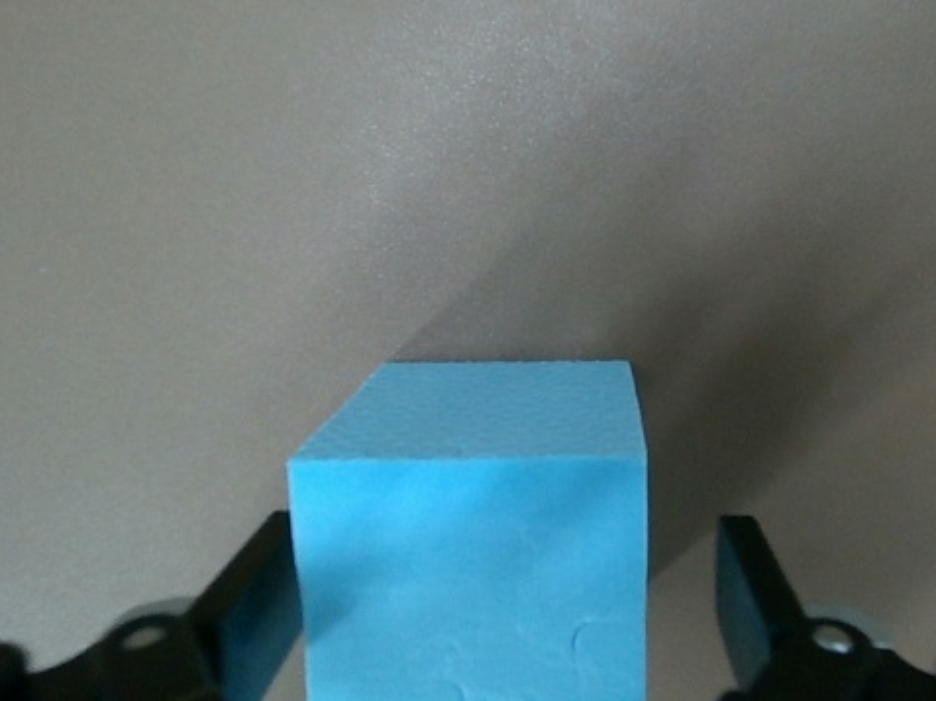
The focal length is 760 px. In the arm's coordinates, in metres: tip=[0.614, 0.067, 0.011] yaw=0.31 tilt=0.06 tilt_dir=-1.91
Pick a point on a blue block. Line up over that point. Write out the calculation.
Blue block: pixel (471, 554)
Going straight down, the gripper lands at: (515, 535)
Error right in the picture ≈ -0.003 m
Error up in the picture ≈ 0.018 m (measured parallel to the ground, though from here the point appears below the landing spot)
Picture right, in the arm's axes = (cos(yaw), sin(yaw)) = (cos(0.31), sin(0.31)) = (0.952, 0.305)
Picture up, in the arm's axes = (-sin(yaw), cos(yaw)) = (-0.305, 0.952)
Move = error right × picture right + error up × picture up = -0.003 × (0.952, 0.305) + 0.018 × (-0.305, 0.952) = (-0.008, 0.016) m
Target = tip + move = (0.614, 0.067) + (-0.008, 0.016) = (0.606, 0.083) m
Distance to move = √((-0.008)² + 0.016²) = 0.018 m
Lined up already (within 0.02 m)? 0.018 < 0.02, so yes
